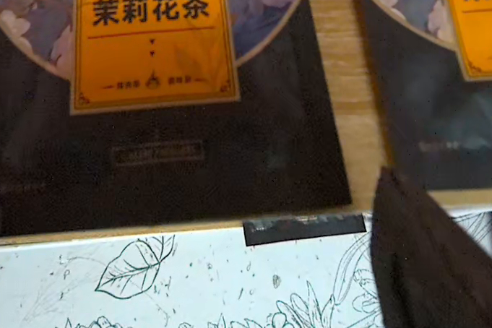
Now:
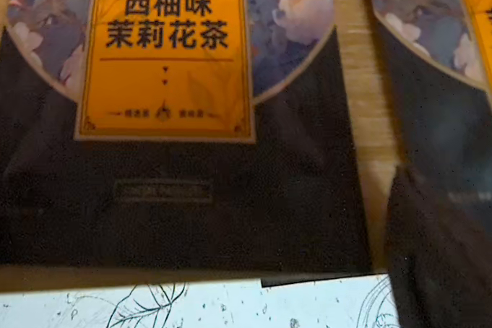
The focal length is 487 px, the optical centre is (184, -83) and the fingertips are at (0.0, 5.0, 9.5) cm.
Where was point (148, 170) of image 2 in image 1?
[143, 135]
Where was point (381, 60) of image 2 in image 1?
[361, 24]
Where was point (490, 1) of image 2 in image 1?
out of view
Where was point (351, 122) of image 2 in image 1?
[327, 79]
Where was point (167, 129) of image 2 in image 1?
[158, 96]
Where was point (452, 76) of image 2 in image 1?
[426, 38]
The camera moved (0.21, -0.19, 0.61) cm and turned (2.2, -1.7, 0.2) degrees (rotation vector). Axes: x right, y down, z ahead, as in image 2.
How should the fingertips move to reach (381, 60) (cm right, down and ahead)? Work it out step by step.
Match in image 1: (361, 24)
Lens distortion: small, but non-square pixels can throw off triangulation
Estimated depth ≈ 11.4 cm
Right of the camera = (x − centre x) × depth / focal length = (381 − 184) × 11.4 / 487 = 4.6 cm
Down from the camera = (y − centre y) × depth / focal length = (60 − (-83)) × 11.4 / 487 = 3.3 cm
From the fingertips = (right, down, depth) − fingertips = (4.6, 3.3, 11.4) − (0.0, 5.0, 9.5) = (4.6, -1.7, 1.9) cm
Would the fingertips close on that exact spot? no
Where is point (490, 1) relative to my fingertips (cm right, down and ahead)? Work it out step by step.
Match in image 1: out of view, so can't triangulate
Estimated depth ≈ 11.7 cm
Right of the camera = (x − centre x) × depth / focal length = (490 − 184) × 11.7 / 487 = 7.4 cm
Down from the camera = (y − centre y) × depth / focal length = (1 − (-83)) × 11.7 / 487 = 2.0 cm
From the fingertips = (right, down, depth) − fingertips = (7.4, 2.0, 11.7) − (0.0, 5.0, 9.5) = (7.4, -3.0, 2.2) cm
Would the fingertips close on that exact spot? no
